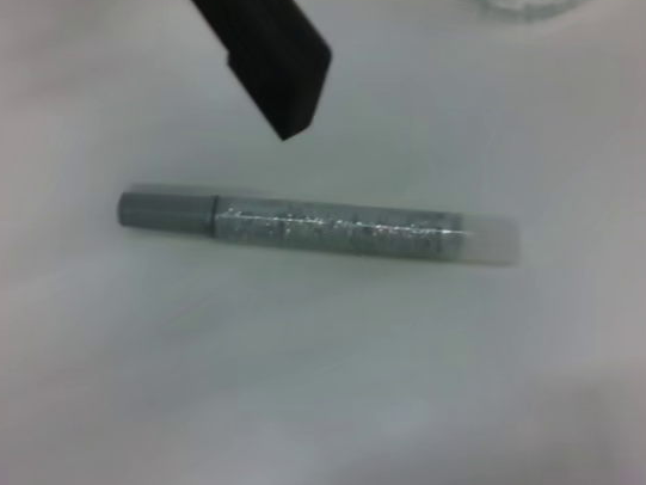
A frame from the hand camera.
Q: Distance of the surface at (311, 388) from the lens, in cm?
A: 22.8
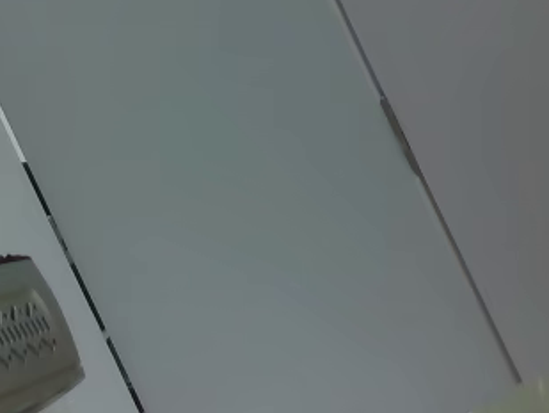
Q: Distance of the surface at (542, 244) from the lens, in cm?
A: 58.3
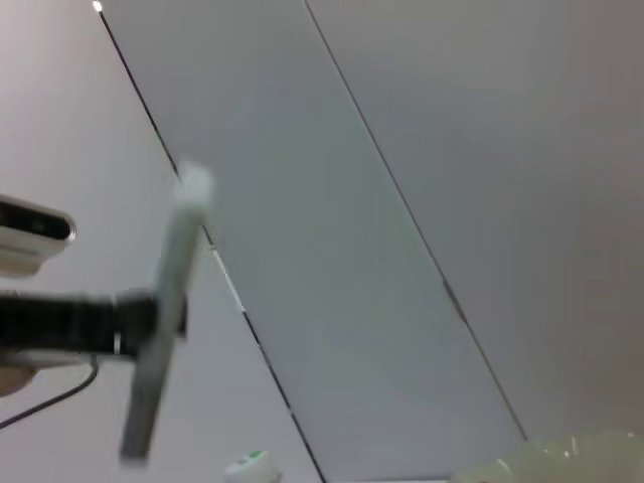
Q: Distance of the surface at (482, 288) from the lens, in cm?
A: 59.0
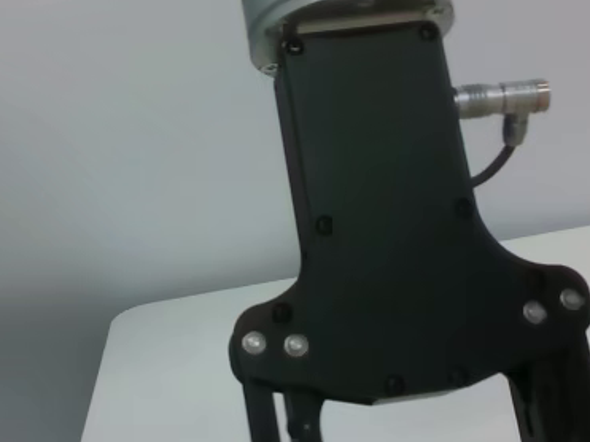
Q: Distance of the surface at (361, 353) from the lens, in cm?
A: 23.8
